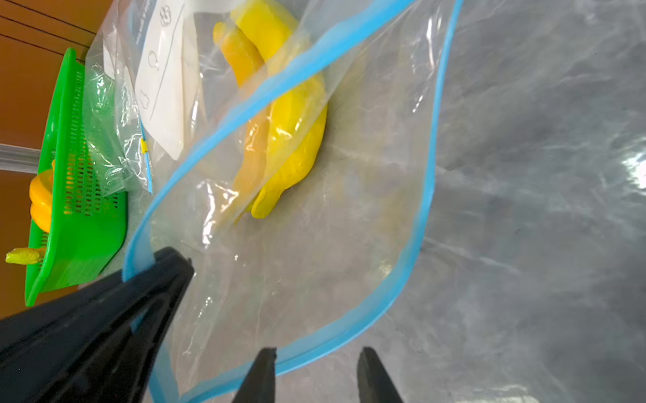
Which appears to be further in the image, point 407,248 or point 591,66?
point 407,248

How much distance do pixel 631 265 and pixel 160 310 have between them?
175mm

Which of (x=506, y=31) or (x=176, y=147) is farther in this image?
(x=176, y=147)

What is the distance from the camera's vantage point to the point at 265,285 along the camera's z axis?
0.247 meters

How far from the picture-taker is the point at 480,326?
141 mm

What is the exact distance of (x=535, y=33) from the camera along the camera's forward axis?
132mm

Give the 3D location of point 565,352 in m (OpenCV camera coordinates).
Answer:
(0.086, 0.050, 0.121)

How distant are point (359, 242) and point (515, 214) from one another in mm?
81

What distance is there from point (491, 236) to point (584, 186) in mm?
36

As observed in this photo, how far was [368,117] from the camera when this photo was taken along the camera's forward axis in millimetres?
190

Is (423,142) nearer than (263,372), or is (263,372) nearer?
(263,372)

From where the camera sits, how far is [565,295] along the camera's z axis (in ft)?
0.398

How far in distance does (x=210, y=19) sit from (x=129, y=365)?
0.184 metres

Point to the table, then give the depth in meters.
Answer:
(616, 88), 0.114 meters

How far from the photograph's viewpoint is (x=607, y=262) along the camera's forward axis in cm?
11.4

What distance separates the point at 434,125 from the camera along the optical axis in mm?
157

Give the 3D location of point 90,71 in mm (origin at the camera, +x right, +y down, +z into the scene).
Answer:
(-352, -184, 473)

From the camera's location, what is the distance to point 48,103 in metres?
0.692
